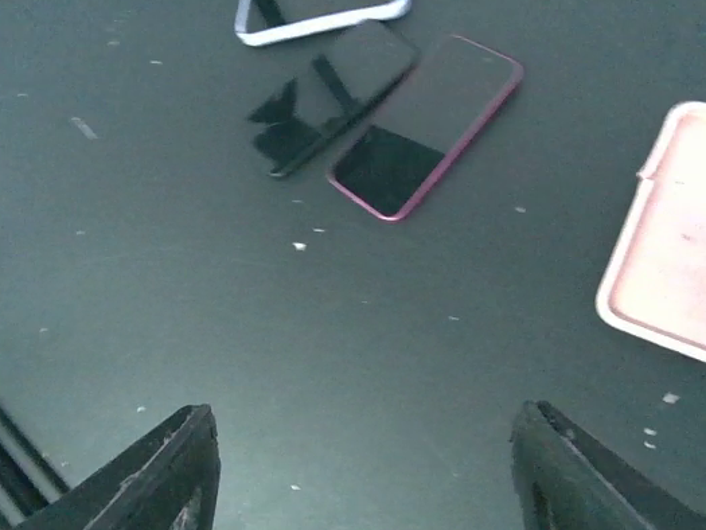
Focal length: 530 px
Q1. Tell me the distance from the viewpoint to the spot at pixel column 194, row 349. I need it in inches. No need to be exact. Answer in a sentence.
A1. The distance between the lens and the spot at pixel column 194, row 349 is 15 in.

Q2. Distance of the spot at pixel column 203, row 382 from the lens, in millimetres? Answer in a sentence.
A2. The estimated depth of the spot at pixel column 203, row 382 from the camera is 369 mm.

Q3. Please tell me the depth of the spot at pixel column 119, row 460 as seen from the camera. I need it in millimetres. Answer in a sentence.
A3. The depth of the spot at pixel column 119, row 460 is 74 mm.

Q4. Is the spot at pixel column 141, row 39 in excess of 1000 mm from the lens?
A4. no

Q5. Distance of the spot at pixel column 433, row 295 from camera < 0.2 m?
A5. no

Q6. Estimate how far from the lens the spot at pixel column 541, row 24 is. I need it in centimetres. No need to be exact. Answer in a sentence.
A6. Seen from the camera, the spot at pixel column 541, row 24 lies at a depth of 38 cm.

